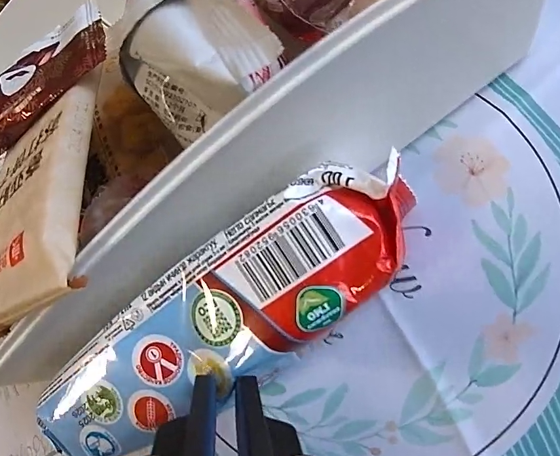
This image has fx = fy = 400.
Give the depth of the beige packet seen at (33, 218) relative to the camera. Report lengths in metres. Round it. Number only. 0.10
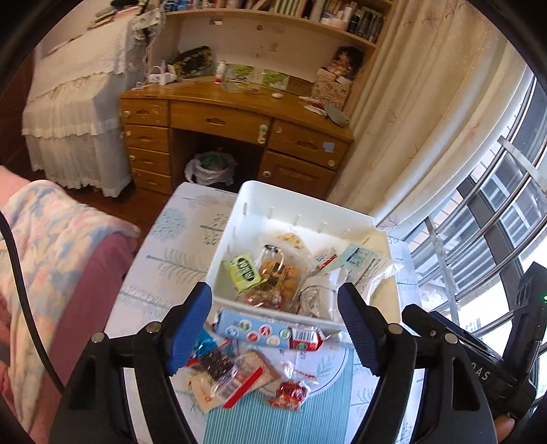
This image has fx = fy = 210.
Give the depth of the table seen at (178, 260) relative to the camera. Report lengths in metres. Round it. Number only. 0.36
